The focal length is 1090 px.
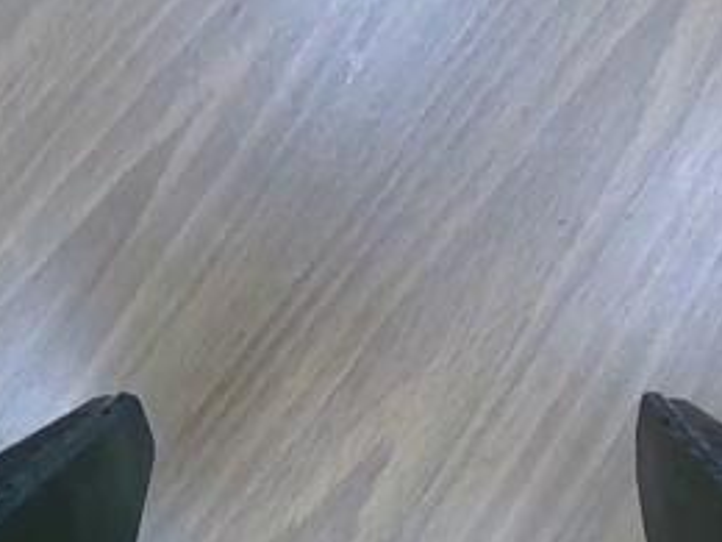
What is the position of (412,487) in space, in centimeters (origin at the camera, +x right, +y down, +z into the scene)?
(1.2, 5.1, 25.3)

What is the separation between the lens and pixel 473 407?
0.254 meters

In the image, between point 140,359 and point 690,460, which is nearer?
point 690,460

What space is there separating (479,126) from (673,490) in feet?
0.454

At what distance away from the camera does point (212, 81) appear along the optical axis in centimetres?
24.6

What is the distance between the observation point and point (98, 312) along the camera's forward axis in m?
0.244

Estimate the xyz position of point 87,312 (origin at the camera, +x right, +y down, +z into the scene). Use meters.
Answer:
(-0.060, 0.009, 0.244)

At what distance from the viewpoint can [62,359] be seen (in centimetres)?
24.3

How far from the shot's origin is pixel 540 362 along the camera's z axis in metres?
0.256

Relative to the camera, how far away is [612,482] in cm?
25.8

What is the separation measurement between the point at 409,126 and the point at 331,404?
0.217 feet

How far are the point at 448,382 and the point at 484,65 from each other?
0.074 m

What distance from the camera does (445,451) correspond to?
25.4 cm

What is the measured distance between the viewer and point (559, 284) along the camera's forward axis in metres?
0.256

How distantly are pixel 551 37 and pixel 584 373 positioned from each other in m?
0.080

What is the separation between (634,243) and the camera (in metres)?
0.258

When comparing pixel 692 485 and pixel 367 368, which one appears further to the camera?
pixel 367 368

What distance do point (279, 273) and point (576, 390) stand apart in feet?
0.248

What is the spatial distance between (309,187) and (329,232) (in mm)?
11

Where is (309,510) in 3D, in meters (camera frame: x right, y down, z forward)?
(-0.011, 0.055, 0.250)
